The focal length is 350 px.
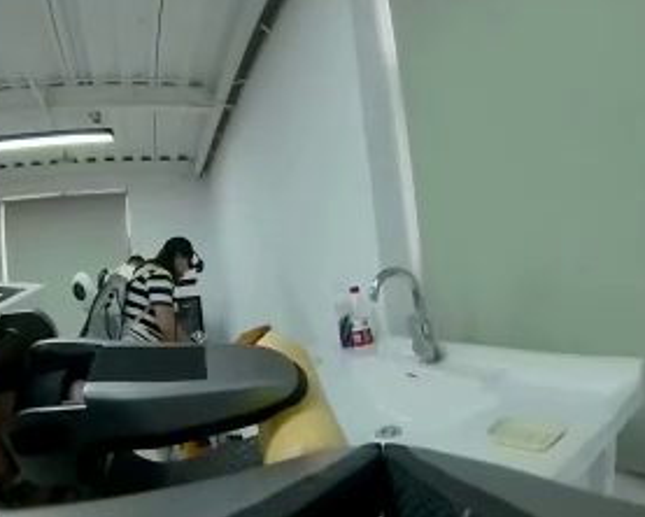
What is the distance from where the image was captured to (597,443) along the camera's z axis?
34.0 centimetres

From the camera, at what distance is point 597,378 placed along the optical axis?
0.48m

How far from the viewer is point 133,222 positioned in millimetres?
4327

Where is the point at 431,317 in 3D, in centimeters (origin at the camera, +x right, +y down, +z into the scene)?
(37.4, 20.5, 115.7)

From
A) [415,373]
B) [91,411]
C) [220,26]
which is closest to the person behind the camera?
[91,411]

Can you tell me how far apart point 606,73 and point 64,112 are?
3975 mm

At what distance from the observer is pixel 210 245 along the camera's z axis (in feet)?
15.01

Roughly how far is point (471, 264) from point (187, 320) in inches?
136.89

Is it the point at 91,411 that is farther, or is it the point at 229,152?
the point at 229,152

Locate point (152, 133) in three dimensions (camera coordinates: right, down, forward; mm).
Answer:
(-1972, -1419, 3836)

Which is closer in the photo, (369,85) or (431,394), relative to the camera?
(431,394)

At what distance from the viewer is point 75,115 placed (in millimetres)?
3053

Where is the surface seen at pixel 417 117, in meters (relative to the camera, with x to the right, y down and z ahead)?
(0.327, -0.504, 1.167)

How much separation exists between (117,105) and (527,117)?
10.611 feet

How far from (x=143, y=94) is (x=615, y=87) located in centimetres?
339.5

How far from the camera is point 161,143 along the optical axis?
407.8 centimetres

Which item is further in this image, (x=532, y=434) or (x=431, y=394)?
(x=431, y=394)

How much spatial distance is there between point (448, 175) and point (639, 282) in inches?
25.36

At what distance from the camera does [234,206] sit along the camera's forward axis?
317.0 centimetres

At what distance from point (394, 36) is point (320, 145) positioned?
1.803 ft

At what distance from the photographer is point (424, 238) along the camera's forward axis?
1.17 meters

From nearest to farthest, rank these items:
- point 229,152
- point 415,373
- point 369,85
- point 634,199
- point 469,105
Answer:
point 634,199, point 415,373, point 469,105, point 369,85, point 229,152

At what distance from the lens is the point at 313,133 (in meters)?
1.56
